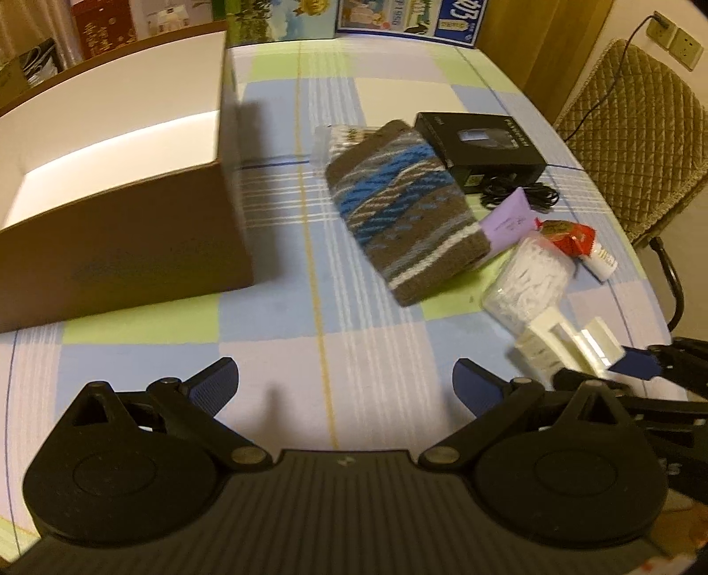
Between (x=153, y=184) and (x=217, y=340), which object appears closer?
(x=153, y=184)

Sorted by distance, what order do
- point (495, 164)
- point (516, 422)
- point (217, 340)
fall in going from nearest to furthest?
point (516, 422), point (217, 340), point (495, 164)

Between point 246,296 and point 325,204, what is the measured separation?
10.5 cm

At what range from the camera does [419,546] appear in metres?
0.037

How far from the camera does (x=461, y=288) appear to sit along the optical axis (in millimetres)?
246

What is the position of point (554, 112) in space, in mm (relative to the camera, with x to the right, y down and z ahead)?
(654, -529, 783)

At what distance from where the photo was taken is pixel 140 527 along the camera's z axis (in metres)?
0.034

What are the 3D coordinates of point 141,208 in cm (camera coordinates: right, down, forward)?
(-9.9, -3.6, 13.6)

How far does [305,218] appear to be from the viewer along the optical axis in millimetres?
267

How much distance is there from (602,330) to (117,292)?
0.323m

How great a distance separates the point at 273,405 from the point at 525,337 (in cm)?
16.1

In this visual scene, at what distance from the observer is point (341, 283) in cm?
24.0

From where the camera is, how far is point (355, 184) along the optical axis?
0.823ft

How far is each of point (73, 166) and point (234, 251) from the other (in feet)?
0.992

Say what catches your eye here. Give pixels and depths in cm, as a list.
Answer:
- checked tablecloth [274, 354]: 20.9 cm

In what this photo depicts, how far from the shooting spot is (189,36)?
236 millimetres

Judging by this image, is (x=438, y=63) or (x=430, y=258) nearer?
(x=430, y=258)

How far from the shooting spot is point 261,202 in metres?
0.272
